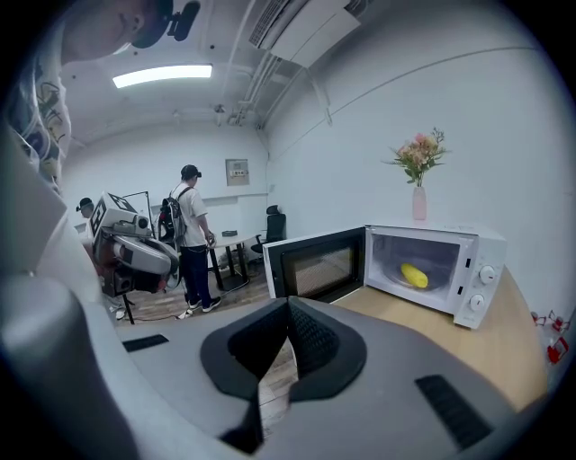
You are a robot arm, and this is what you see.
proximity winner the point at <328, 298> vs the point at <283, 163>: the point at <328, 298>
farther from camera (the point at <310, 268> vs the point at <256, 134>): the point at <256, 134>
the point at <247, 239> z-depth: 1.9 m
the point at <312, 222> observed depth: 1.9 m
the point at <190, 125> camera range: 1.9 m
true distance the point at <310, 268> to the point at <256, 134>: 3.2 m
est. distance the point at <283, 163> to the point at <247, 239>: 1.4 m
